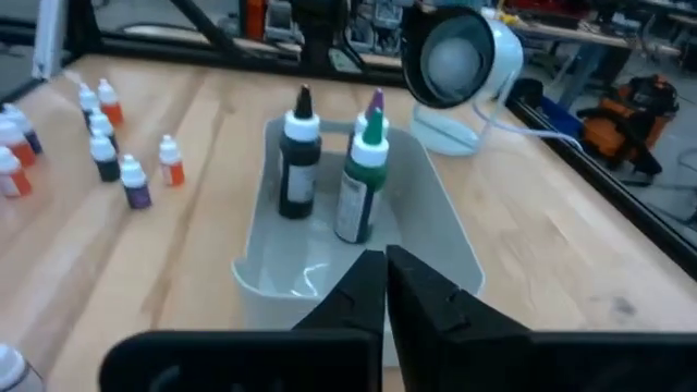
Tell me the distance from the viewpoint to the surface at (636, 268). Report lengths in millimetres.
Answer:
354 millimeters
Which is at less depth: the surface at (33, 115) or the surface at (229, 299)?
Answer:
the surface at (229, 299)
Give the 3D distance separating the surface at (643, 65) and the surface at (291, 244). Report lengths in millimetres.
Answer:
4252 millimeters
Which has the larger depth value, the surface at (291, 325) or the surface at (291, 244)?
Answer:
the surface at (291, 244)
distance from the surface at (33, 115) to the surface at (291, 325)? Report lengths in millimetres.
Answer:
420 millimeters
